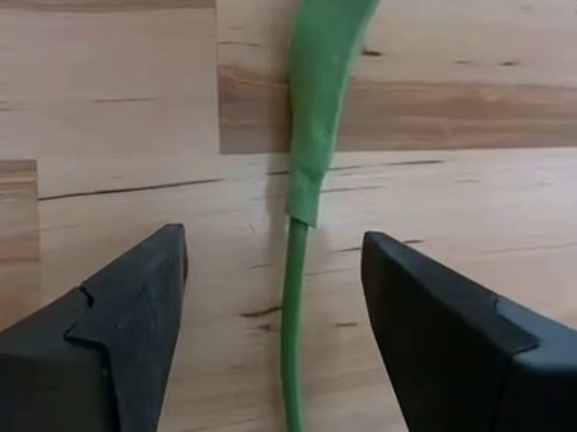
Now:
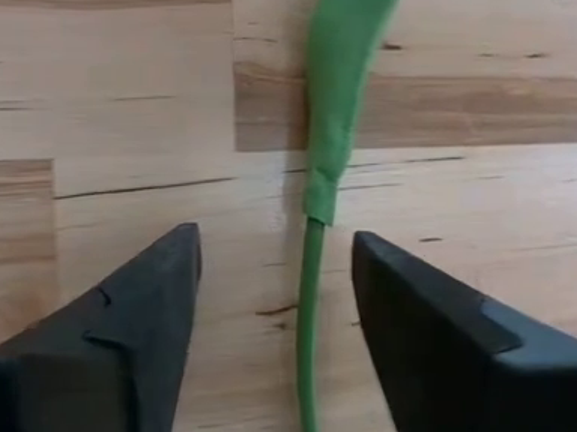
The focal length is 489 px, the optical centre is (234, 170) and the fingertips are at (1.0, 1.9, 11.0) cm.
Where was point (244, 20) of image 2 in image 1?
[227, 25]
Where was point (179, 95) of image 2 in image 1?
[163, 97]
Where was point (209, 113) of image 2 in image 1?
[194, 115]
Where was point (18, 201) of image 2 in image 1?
[1, 202]
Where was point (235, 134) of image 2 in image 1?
[219, 136]
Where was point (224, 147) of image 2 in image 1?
[209, 149]
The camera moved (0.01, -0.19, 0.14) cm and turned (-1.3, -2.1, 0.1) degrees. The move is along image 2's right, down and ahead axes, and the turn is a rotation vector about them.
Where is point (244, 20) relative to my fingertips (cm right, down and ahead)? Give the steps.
In image 1: (227, 25)
Lens distortion: small
With the camera's turn undone = (227, 25) rotated by (1.3, 2.1, -0.1) degrees = (245, 13)
Parallax in y = 13 - 20 = -7 px, too small to triangulate
Depth ≈ 9.3 cm
Right of the camera = (x - centre x) · depth / focal length = (244 - 234) · 9.3 / 489 = 0.2 cm
Down from the camera = (y - centre y) · depth / focal length = (20 - 170) · 9.3 / 489 = -2.9 cm
Offset = (right, down, depth) - fingertips = (0.2, -2.9, 9.3) - (1.0, 1.9, 11.0) = (-0.8, -4.8, -1.7) cm
Between the fingers? no
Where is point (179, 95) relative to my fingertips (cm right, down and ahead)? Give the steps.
In image 1: (163, 97)
Lens distortion: small
With the camera's turn undone = (163, 97) rotated by (1.3, 2.1, -0.1) degrees = (181, 86)
Parallax in y = 86 - 95 = -9 px, too small to triangulate
Depth ≈ 9.1 cm
Right of the camera = (x - centre x) · depth / focal length = (179 - 234) · 9.1 / 489 = -1.0 cm
Down from the camera = (y - centre y) · depth / focal length = (95 - 170) · 9.1 / 489 = -1.4 cm
Offset = (right, down, depth) - fingertips = (-1.0, -1.4, 9.1) - (1.0, 1.9, 11.0) = (-2.0, -3.3, -1.9) cm
Between the fingers? no
